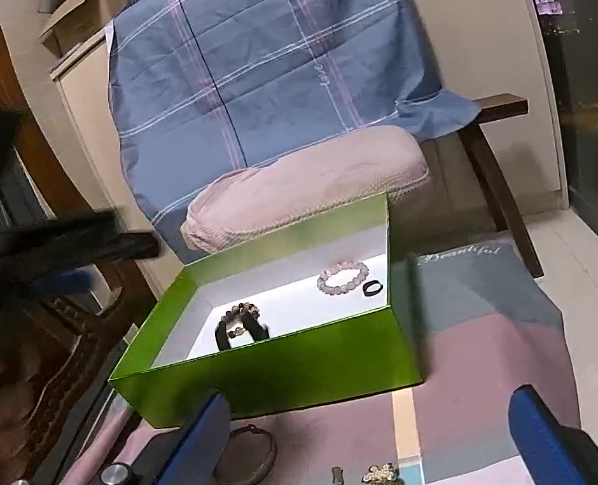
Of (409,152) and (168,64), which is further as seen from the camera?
(168,64)

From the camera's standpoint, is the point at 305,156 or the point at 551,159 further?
the point at 551,159

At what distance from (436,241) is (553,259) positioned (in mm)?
398

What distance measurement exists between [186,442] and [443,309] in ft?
0.871

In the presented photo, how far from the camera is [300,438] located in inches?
10.28

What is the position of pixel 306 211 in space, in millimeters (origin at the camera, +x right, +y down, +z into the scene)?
(9, -37, 475)

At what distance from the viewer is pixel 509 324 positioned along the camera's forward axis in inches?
10.12

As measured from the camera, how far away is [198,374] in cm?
28.7

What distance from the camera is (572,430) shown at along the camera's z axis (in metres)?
0.069

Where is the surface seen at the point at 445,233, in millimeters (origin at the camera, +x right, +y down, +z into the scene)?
(471, -35, 1207)

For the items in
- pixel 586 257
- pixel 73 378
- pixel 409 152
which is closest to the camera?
pixel 73 378

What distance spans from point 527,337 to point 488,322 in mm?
33

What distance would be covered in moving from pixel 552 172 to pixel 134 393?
1.249 meters

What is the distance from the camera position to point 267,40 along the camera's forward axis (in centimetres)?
100.0

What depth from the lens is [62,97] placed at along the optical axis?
1.219 meters

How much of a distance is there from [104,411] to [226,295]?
213mm

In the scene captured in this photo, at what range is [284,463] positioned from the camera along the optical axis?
24.7 cm

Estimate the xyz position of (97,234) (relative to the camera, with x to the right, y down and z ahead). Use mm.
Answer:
(-101, -7, 177)

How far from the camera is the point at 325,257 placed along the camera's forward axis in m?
0.446

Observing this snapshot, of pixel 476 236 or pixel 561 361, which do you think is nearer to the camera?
pixel 561 361

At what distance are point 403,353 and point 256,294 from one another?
10.68 inches

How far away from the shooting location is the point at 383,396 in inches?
10.24

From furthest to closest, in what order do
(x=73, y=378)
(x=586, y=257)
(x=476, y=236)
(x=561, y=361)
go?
(x=476, y=236) → (x=586, y=257) → (x=73, y=378) → (x=561, y=361)
